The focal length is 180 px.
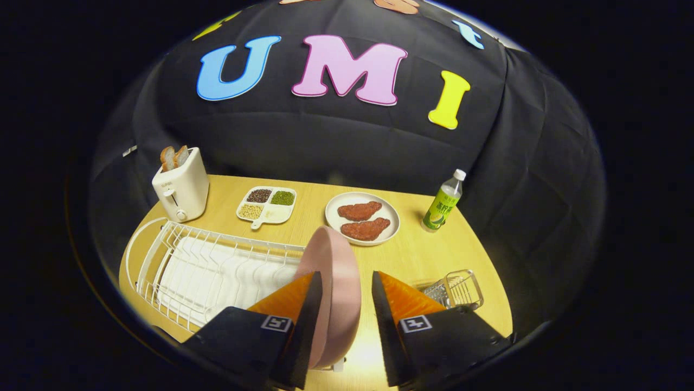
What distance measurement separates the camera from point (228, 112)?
1.326 ft

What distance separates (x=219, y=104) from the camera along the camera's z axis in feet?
1.22

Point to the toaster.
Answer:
(182, 187)

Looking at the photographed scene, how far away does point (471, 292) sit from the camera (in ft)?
0.98

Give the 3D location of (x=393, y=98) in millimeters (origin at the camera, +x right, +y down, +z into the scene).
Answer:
(141, -397, 481)

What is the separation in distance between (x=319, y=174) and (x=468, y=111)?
27.90 inches

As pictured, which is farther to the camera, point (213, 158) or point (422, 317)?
point (213, 158)

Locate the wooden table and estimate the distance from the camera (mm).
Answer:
[411, 256], 391 mm

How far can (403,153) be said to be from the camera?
0.63 meters

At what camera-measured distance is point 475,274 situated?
1.148 feet

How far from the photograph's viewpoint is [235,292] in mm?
232

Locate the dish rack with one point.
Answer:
(206, 271)

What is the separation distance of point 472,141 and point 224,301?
1061 millimetres

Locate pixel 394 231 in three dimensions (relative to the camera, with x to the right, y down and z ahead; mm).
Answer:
(107, 81, 423)

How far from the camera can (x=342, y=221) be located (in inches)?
17.53

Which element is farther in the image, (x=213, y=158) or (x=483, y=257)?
(x=213, y=158)

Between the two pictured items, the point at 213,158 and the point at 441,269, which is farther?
the point at 213,158

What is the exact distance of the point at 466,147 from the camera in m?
0.66

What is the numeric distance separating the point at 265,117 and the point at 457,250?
74.2 centimetres

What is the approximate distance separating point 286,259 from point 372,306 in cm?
19.7
